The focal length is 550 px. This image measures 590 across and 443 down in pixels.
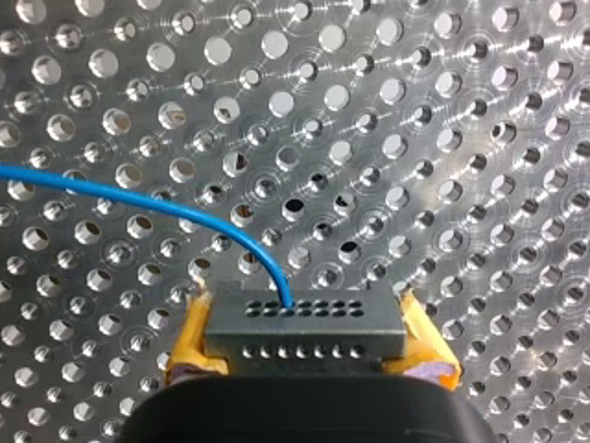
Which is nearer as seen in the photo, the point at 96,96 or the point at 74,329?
the point at 96,96

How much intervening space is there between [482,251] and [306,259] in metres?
0.070

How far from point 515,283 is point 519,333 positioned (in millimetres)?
24

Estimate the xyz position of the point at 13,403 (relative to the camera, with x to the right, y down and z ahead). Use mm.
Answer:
(-122, 79, 239)

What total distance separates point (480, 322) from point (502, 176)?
0.205 feet

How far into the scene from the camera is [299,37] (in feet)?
0.641

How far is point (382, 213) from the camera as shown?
216 mm

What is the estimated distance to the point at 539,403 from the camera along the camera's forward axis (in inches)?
9.73

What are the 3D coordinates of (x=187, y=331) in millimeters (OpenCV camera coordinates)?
(-25, 26, 129)

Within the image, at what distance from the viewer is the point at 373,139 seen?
20.7 centimetres

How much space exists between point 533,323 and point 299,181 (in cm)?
11.7

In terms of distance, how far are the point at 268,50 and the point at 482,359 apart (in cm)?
15.5

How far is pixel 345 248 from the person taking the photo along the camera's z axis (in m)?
0.222

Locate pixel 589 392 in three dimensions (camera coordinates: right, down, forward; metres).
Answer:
(0.131, 0.076, 0.247)

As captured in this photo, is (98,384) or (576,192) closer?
(576,192)

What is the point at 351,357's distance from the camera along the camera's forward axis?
12.1cm

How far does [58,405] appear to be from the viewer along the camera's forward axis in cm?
23.9

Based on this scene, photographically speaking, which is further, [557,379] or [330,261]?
[557,379]

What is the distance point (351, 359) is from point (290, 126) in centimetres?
10.7

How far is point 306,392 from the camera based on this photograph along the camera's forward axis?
8.5cm

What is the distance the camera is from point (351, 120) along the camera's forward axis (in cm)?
20.5

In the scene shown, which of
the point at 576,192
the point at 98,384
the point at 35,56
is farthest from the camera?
the point at 98,384

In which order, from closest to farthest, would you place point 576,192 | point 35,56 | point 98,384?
point 35,56, point 576,192, point 98,384
